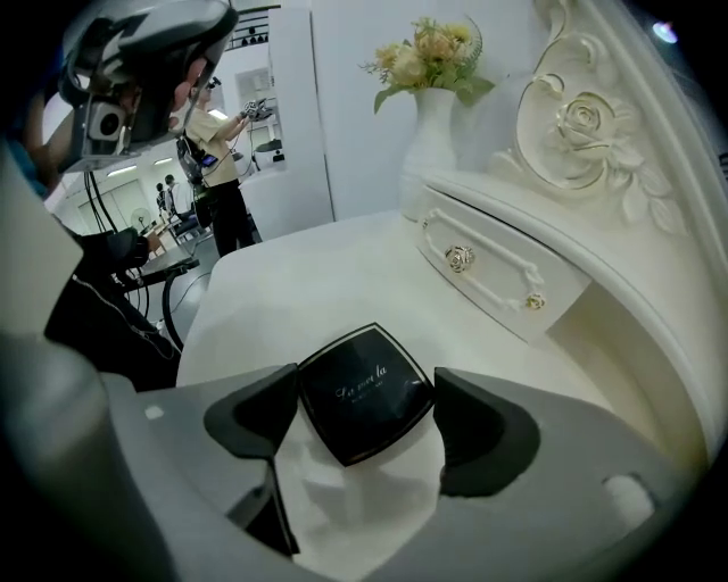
which one is more distant the drawer at pixel (490, 266) or the spot at pixel (306, 157)
Reply in plain English.
Given the drawer at pixel (490, 266) and the spot at pixel (306, 157), the farther one from the lens is the spot at pixel (306, 157).
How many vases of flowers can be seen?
There is one vase of flowers.
Of the two, the spot at pixel (263, 387) and the spot at pixel (474, 366), which one is farther back? Reply in plain English.
Between the spot at pixel (474, 366) and the spot at pixel (263, 387), the one that lies farther from the camera is the spot at pixel (474, 366).
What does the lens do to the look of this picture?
It gives a wide, fisheye-like view that bends straight lines and leaves the corners dark.
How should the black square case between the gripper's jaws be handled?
Grip it gently by its opposite edges and keep it level, so that it doesn't slip or get scratched.
Check if the spot at pixel (248, 330) is closer to camera than the spot at pixel (435, 360). Write 1 for yes and 0 for no.
0
How much distance lies between the drawer at pixel (490, 266) and the spot at pixel (474, 366), point to point? I need it in centimeters. Reply in plain English.
The vector from the drawer at pixel (490, 266) to the spot at pixel (474, 366) has a length of 7.7 cm.
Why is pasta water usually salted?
To season the pasta as it cooks
